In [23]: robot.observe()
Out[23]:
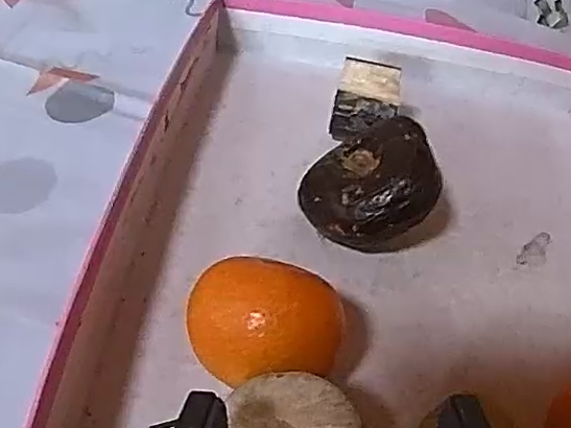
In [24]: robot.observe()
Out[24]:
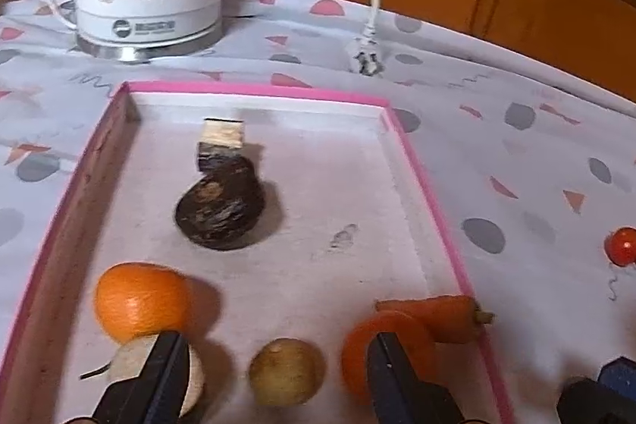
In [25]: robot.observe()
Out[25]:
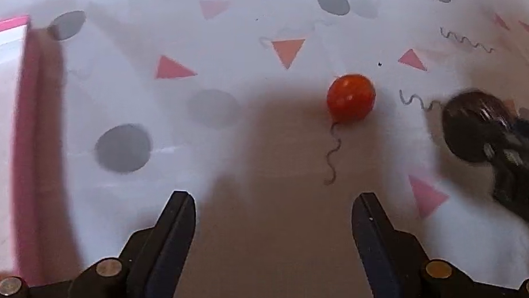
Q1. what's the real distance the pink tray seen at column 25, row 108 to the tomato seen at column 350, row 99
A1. 7.0 inches

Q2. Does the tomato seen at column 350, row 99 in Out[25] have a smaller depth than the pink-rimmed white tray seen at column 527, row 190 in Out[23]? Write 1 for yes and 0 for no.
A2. 1

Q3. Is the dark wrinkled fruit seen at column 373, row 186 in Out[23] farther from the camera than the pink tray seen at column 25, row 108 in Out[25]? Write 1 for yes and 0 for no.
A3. 1

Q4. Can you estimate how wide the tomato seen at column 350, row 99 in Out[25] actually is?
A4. 1.2 inches

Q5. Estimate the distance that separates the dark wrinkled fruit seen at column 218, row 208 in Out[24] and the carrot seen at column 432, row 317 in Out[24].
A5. 4.2 inches

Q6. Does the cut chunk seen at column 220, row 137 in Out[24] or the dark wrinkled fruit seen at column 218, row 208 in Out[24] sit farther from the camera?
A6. the cut chunk

